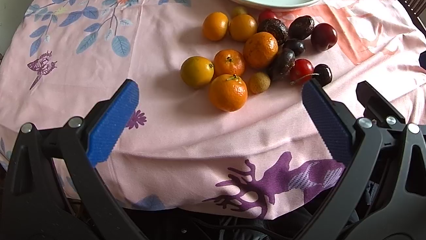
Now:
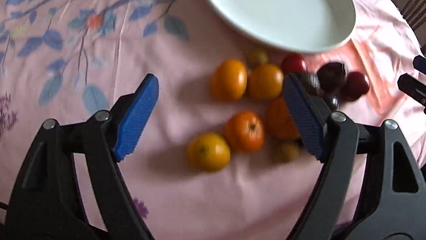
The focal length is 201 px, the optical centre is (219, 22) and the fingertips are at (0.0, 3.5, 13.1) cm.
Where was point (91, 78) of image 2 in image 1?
[119, 32]
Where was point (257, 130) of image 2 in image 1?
[237, 62]
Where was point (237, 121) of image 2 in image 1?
[221, 55]
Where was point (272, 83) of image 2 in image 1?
[247, 26]
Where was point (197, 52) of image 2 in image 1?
[196, 12]
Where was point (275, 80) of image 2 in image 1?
[249, 25]
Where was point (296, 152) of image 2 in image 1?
[268, 83]
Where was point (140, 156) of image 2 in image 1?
[148, 78]
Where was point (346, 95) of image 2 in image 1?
[316, 44]
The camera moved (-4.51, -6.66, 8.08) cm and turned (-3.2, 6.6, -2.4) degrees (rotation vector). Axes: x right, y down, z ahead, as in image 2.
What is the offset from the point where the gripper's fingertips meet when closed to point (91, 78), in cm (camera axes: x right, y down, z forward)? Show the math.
In image 1: (119, 32)
Lens distortion: too large to triangulate
Depth ≈ 17.6 cm
Right of the camera ≈ -13.5 cm
Down from the camera ≈ 5.9 cm
Offset = (right, down, depth) − fingertips = (-13.5, 5.9, 17.6) − (0.0, 3.5, 13.1) = (-13.5, 2.4, 4.5) cm
If I closed now, would that point be between the fingertips? no
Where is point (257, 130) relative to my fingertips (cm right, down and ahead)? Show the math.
In image 1: (237, 62)
Lens distortion: too large to triangulate
Depth ≈ 14.8 cm
Right of the camera ≈ 3.2 cm
Down from the camera ≈ 8.9 cm
Offset = (right, down, depth) − fingertips = (3.2, 8.9, 14.8) − (0.0, 3.5, 13.1) = (3.2, 5.4, 1.7) cm
If I closed now, would that point be between the fingertips? no
